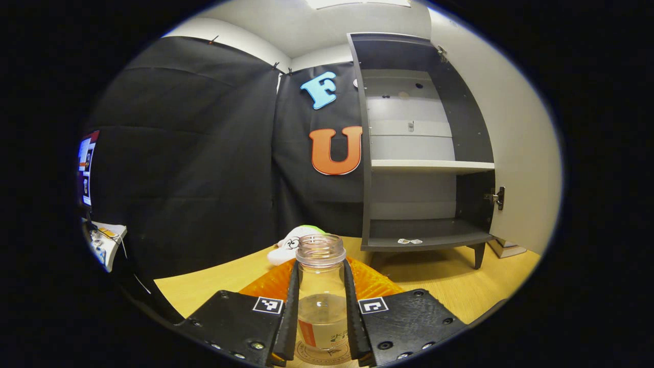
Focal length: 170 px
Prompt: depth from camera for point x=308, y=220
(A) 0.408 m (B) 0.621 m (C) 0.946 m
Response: (C)

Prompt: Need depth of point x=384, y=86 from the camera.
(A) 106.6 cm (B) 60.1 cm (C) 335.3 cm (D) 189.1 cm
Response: (B)

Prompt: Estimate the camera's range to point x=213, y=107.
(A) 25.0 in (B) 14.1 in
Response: (A)

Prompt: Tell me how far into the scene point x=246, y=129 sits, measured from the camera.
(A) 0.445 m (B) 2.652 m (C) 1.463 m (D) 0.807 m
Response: (D)

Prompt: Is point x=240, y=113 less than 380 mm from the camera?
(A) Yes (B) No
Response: (B)

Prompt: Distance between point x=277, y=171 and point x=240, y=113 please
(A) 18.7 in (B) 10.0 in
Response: (A)

